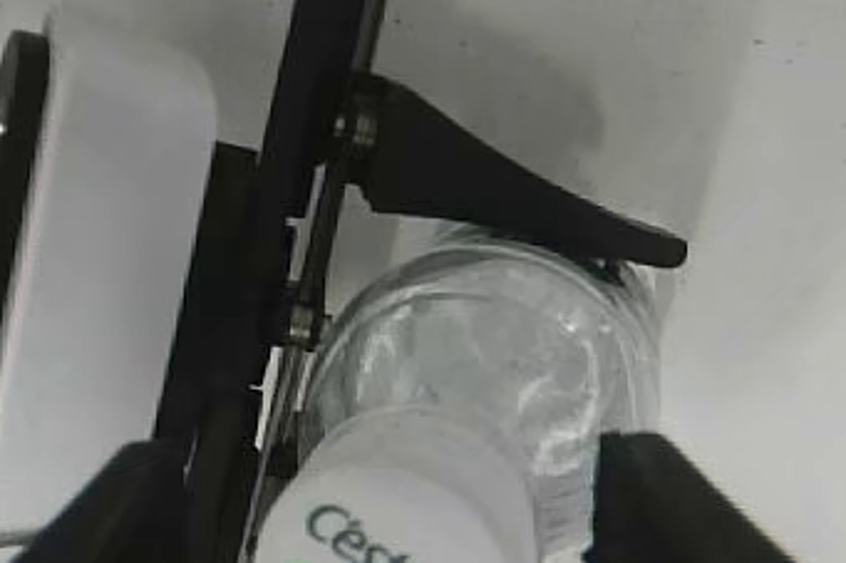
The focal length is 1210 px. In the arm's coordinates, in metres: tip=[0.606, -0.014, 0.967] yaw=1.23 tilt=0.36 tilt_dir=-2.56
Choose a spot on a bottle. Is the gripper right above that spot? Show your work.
Bottle: pixel (467, 380)
Going straight down, the gripper lands at: (422, 486)
Error right in the image ≈ -0.010 m, after correcting for the viewing angle (in raw pixels, the point is right of the landing spot)
Error up in the image ≈ -0.008 m, after correcting for the viewing angle (in raw pixels, the point is above the landing spot)
Image right, in the arm's axes = (cos(yaw), sin(yaw)) = (cos(1.23), sin(1.23)) = (0.334, 0.942)
Image up, in the arm's axes = (-sin(yaw), cos(yaw)) = (-0.942, 0.334)
Move = error right × image right + error up × image up = -0.010 × (0.334, 0.942) + (-0.008) × (-0.942, 0.334) = (0.004, -0.012) m
Goal = tip + move = (0.606, -0.014) + (0.004, -0.012) = (0.610, -0.026) m
Length of the move = √(0.004² + (-0.012)²) = 0.013 m
Lined up (within 0.02 m)? 0.013 < 0.02, so yes
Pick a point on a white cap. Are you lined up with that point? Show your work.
White cap: pixel (395, 554)
Going straight down, the gripper lands at: (422, 486)
Error right in the image ≈ -0.003 m
Error up in the image ≈ -0.006 m
Image right, in the arm's axes = (cos(yaw), sin(yaw)) = (cos(1.23), sin(1.23)) = (0.334, 0.942)
Image up, in the arm's axes = (-sin(yaw), cos(yaw)) = (-0.942, 0.334)
Move = error right × image right + error up × image up = -0.003 × (0.334, 0.942) + (-0.006) × (-0.942, 0.334) = (0.005, -0.005) m
Goal = tip + move = (0.606, -0.014) + (0.005, -0.005) = (0.611, -0.019) m
Length of the move = √(0.005² + (-0.005)²) = 0.007 m
Lined up (within 0.02 m)? 0.007 < 0.02, so yes
